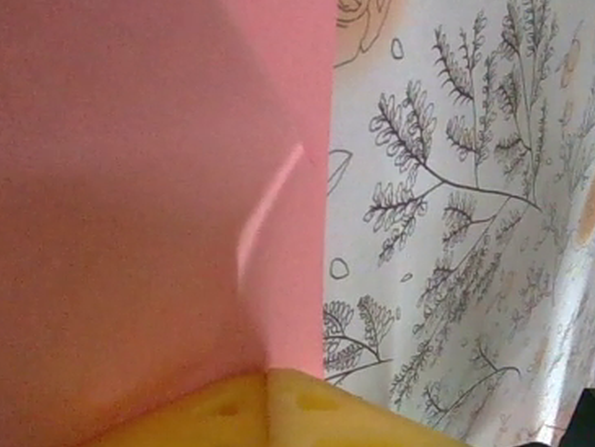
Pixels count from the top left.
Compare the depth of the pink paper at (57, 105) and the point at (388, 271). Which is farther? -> point at (388, 271)
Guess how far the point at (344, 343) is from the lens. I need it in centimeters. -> 12.0
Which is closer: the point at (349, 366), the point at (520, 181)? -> point at (349, 366)
